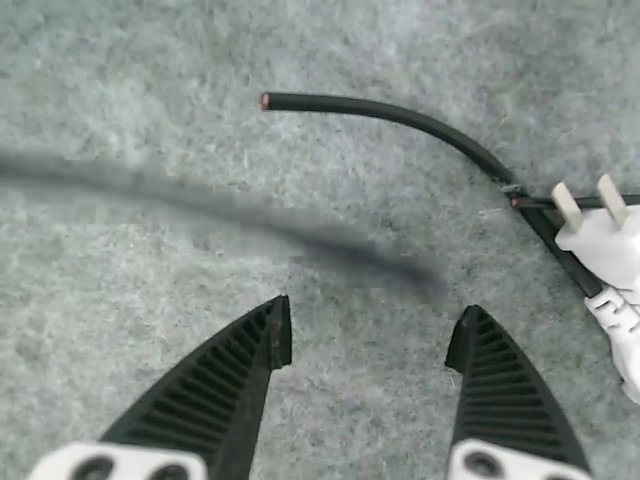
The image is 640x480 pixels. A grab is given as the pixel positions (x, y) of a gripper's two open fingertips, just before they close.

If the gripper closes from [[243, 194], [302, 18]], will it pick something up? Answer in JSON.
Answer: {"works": true}

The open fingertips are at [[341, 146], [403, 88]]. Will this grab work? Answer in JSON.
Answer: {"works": false, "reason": "slips"}

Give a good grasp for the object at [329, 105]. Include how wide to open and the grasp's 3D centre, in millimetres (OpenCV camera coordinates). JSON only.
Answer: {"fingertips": [[363, 159], [381, 75]], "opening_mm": 24, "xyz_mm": [12, -35, 129]}

